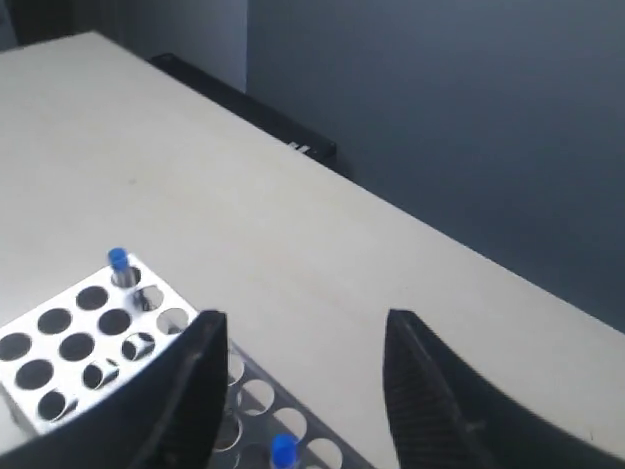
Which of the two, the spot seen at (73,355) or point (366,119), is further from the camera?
point (366,119)
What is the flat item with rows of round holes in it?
It looks like a rack for holding tubes.
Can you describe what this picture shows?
Two dark gripper fingers reach over a pale tabletop where blue-topped pieces stand in a mostly empty grid of round holes, with a dark grey surface behind.
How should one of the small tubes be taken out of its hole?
Grip the top gently and lift straight up.
